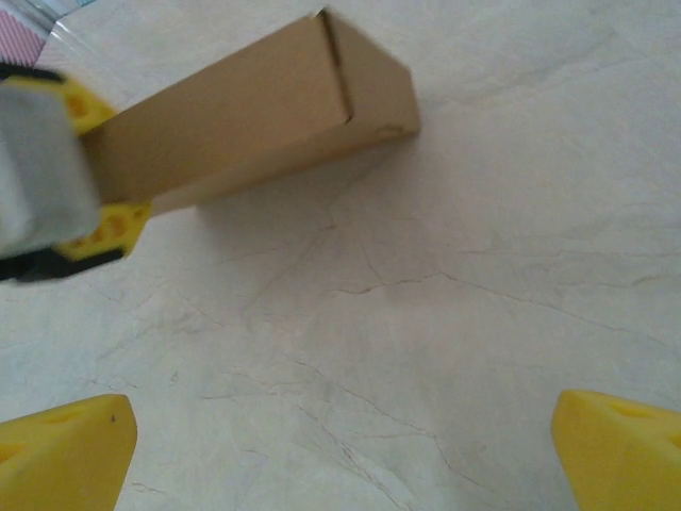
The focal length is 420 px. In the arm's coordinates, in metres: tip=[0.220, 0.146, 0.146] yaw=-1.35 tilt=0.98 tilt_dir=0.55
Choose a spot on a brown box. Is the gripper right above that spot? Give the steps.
Brown box: pixel (309, 96)
Going straight down, the gripper lands at: (462, 437)
Offset right in the picture ≈ -0.017 m
Offset up in the picture ≈ 0.113 m
Picture right, in the arm's axes = (cos(yaw), sin(yaw)) = (cos(-1.35), sin(-1.35)) = (0.219, -0.976)
Picture up, in the arm's axes = (-sin(yaw), cos(yaw)) = (0.976, 0.219)
Move = offset right × picture right + offset up × picture up = -0.017 × (0.219, -0.976) + 0.113 × (0.976, 0.219) = (0.107, 0.041) m
Target = tip + move = (0.220, 0.146) + (0.107, 0.041) = (0.327, 0.187) m
Length of the move = √(0.107² + 0.041²) = 0.115 m
Lined up (within 0.02 m)? 0.115 ≥ 0.02, so no
